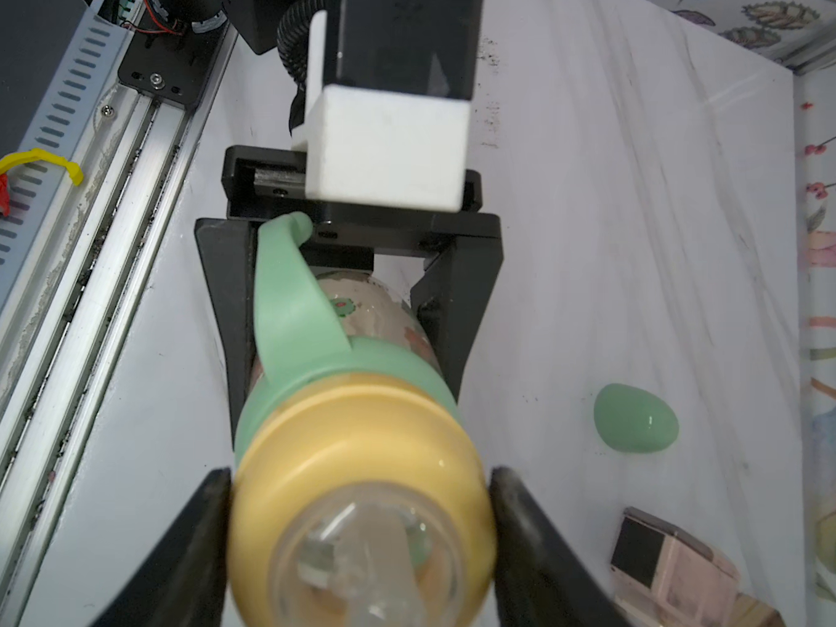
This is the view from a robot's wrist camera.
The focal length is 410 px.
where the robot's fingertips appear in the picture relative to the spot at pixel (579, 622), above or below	Above.
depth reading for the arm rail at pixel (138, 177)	0.361 meters.
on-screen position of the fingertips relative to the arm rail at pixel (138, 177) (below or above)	Below.
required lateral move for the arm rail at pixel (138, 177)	Left.
